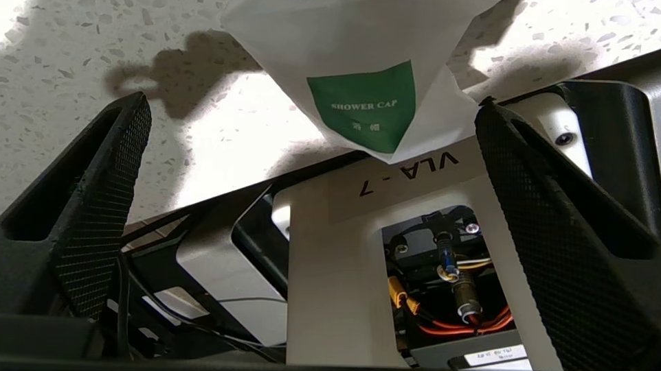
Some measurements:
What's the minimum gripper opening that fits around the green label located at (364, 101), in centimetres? 2.7cm.
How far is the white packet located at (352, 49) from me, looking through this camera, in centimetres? 11.6cm.
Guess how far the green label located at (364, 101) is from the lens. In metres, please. 0.123m.
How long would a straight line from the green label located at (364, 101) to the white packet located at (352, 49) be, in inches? 0.6in.
